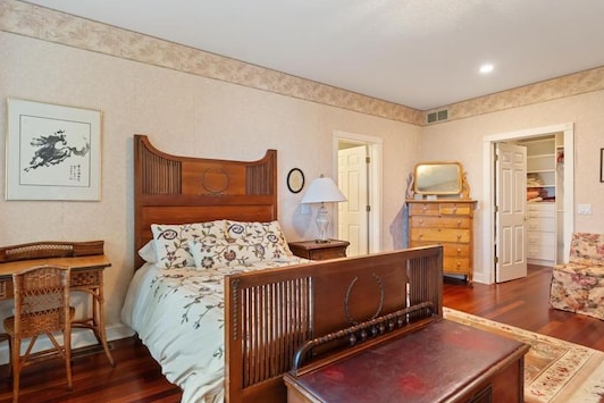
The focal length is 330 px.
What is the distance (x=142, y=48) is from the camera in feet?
9.66

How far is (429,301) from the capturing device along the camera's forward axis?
222cm

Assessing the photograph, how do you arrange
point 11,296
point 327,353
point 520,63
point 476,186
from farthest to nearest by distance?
point 476,186, point 520,63, point 11,296, point 327,353

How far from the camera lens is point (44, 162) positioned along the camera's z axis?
2.49 meters

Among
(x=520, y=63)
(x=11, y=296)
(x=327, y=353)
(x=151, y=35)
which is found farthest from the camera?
(x=520, y=63)

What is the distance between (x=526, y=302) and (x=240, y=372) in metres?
3.94

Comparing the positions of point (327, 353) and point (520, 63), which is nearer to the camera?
point (327, 353)

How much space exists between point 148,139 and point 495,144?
4581 mm

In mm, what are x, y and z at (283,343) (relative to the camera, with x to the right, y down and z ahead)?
(-90, 656, 1534)

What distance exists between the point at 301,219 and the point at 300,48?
191 cm

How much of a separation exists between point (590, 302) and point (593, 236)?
839mm

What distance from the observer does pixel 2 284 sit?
201 centimetres

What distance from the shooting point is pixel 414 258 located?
2133mm

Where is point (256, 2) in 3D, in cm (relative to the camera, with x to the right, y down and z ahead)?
(-35, -150, 250)

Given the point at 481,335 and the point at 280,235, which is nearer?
the point at 481,335

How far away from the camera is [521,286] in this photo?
4.75 meters

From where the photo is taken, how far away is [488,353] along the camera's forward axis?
5.36 ft

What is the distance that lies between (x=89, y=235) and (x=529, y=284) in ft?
18.1

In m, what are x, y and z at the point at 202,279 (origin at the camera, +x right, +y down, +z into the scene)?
(-0.71, 0.56, 2.33)

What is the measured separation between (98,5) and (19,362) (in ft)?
8.42

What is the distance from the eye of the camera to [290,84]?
3973 millimetres

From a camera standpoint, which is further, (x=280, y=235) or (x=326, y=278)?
(x=280, y=235)

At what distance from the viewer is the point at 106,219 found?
2.76 metres
